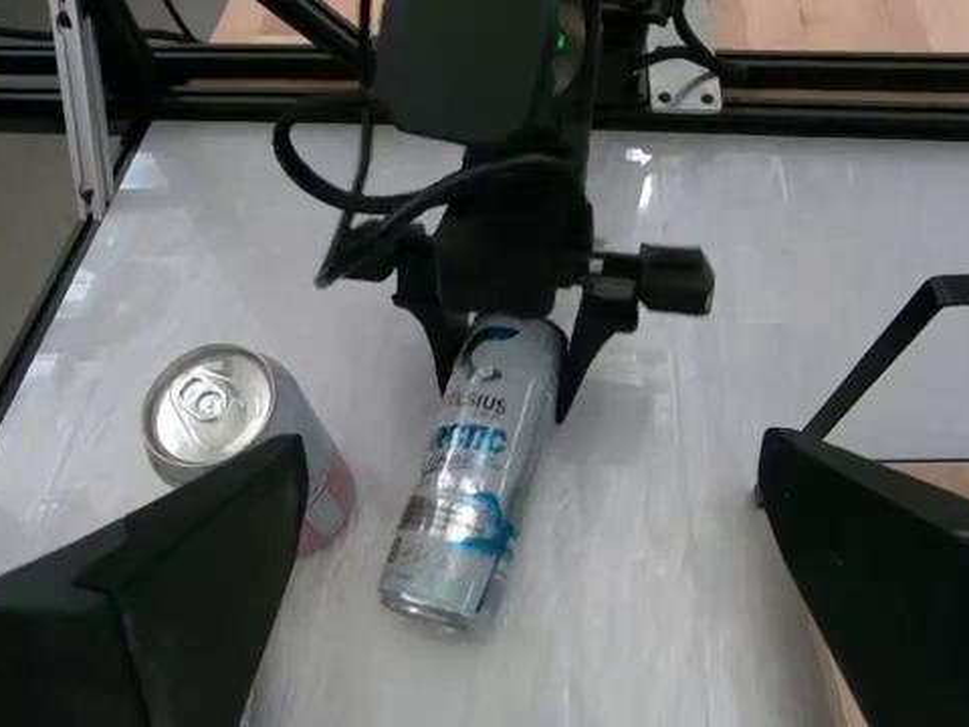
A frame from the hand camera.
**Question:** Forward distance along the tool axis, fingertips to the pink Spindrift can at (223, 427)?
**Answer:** approximately 5.2 inches

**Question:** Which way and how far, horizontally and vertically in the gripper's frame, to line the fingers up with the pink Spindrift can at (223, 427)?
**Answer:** left: 4.2 inches / down: 2.2 inches

